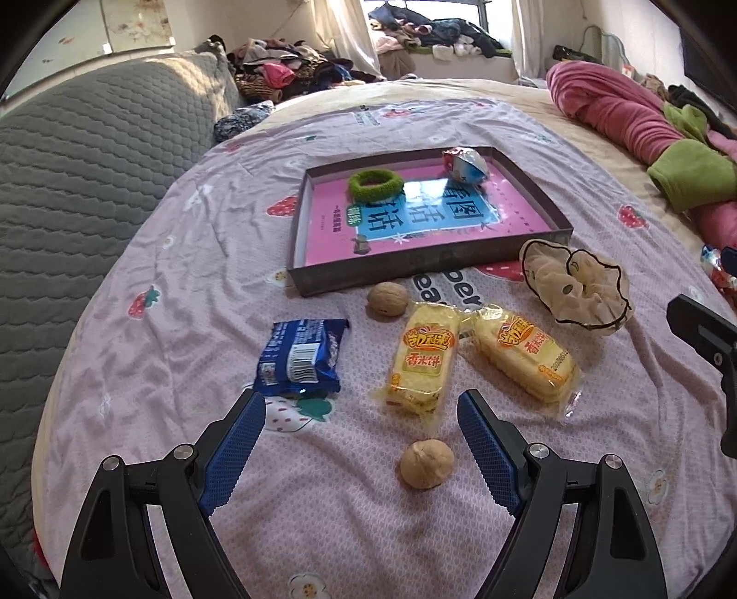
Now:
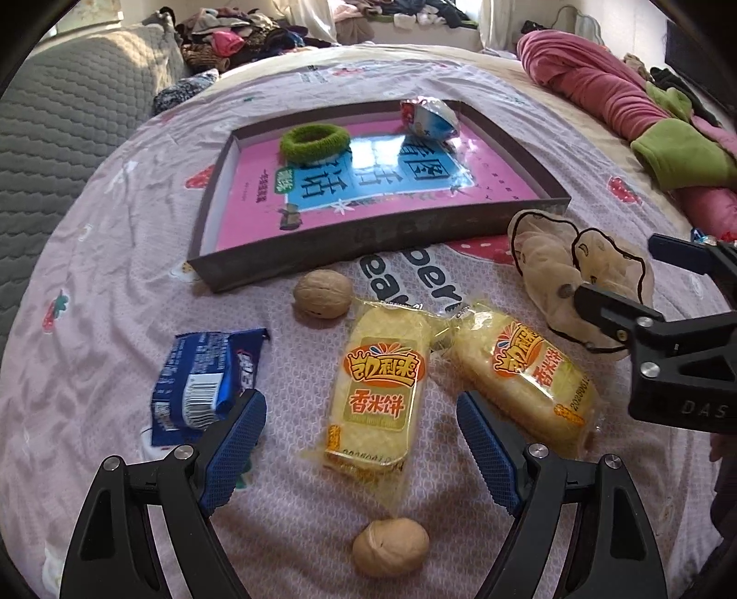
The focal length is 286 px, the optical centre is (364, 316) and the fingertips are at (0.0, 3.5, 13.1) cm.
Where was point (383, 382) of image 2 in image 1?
[428, 348]
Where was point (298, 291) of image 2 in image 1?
[370, 295]
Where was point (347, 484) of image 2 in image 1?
[400, 419]
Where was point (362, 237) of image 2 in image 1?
[415, 261]
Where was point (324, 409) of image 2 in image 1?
[387, 372]
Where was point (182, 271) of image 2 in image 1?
[275, 278]
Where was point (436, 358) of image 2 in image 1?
[464, 342]
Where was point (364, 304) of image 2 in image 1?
[416, 304]
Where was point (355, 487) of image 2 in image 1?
[405, 420]
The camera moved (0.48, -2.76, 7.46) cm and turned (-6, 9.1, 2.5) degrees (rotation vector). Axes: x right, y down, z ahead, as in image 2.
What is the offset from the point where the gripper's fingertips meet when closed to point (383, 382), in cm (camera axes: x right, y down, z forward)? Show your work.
Same point in image 1: (428, 348)
Lens distortion: small
Without the rotation = (428, 348) rotated by (6, -9.1, -2.5) degrees = (382, 316)
Shift in y = 316 - 382 = -66 px
Pixels from centre = 316 - 316 = 0 px
Depth = (focal length * move down - pixels from centre * move ahead) / shift = (286 * (-2.76) - 0 * 7.46) / (-66) = (-789.36 - 0) / (-66) = -789.36 / (-66) = 12.0 cm
Right of the camera ≈ 0.9 cm
Down from the camera ≈ 2.9 cm
Offset = (right, down, depth) - fingertips = (0.9, 2.9, 12.0) - (0.0, 3.5, 13.1) = (0.9, -0.6, -1.1) cm
Is that point where the fingertips would close? yes
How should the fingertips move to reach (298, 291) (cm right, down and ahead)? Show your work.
Same point in image 1: (370, 295)
Lens distortion: small
Without the rotation = (370, 295) rotated by (6, -9.1, -2.5) degrees = (322, 265)
Shift in y = 265 - 291 = -26 px
Pixels from centre = 265 - 316 = -51 px
Depth = (focal length * move down - pixels from centre * move ahead) / shift = (286 * (-2.76) - (-51) * 7.46) / (-26) = (-789.36 - (-380.46)) / (-26) = -408.9 / (-26) = 15.7 cm
Right of the camera = (x - centre x) * depth / focal length = (298 - 364) * 15.7 / 286 = -3.6 cm
Down from the camera = (y - centre y) * depth / focal length = (291 - 316) * 15.7 / 286 = -1.4 cm
Offset = (right, down, depth) - fingertips = (-3.6, -1.4, 15.7) - (0.0, 3.5, 13.1) = (-3.6, -4.9, 2.6) cm
Is that point where the fingertips would close? no
